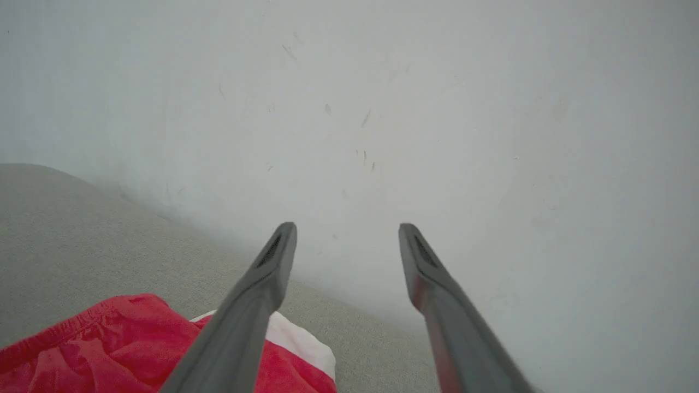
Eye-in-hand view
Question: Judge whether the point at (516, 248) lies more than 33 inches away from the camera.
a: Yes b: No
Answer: b

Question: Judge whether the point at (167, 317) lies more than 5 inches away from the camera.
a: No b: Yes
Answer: b

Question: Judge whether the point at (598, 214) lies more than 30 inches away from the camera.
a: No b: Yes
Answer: a

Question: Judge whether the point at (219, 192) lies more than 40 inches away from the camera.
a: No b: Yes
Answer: a

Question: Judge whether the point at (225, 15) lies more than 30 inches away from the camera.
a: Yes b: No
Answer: b

